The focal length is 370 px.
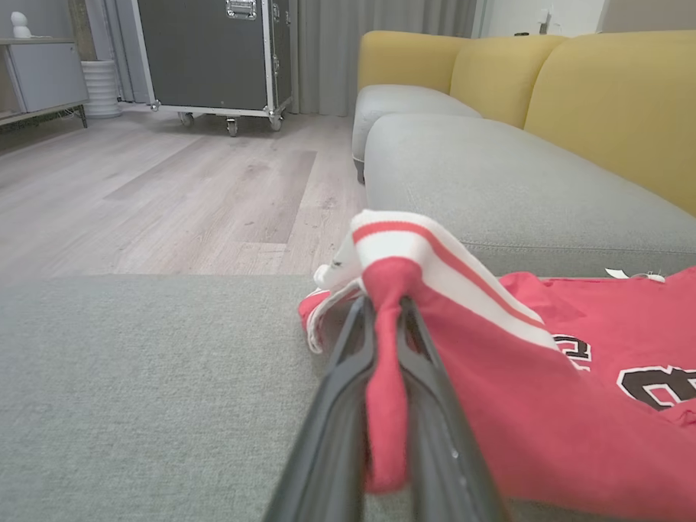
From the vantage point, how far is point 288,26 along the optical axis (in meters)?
2.80

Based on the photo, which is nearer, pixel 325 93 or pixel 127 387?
pixel 127 387

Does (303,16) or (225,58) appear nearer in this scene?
(225,58)

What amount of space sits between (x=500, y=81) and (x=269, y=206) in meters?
1.16

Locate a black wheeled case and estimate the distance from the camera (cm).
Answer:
(214, 46), 217.6 cm

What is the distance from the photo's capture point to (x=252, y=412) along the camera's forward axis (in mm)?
202

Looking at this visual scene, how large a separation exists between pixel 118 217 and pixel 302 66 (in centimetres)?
242.4

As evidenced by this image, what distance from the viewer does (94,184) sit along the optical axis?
5.197 ft

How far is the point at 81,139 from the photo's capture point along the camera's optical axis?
2.20 meters

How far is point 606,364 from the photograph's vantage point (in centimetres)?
22.7

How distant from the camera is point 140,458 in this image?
180mm

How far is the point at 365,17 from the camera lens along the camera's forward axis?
3.04 meters

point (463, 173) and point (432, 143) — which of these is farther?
point (432, 143)

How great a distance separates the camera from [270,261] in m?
1.11

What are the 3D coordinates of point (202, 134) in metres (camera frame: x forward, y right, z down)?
(2.423, -0.893, -0.785)

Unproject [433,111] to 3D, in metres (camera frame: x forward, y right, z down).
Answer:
(1.536, 0.353, -0.618)

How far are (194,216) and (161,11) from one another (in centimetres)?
147.1

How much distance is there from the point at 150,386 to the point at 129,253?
1.03 metres
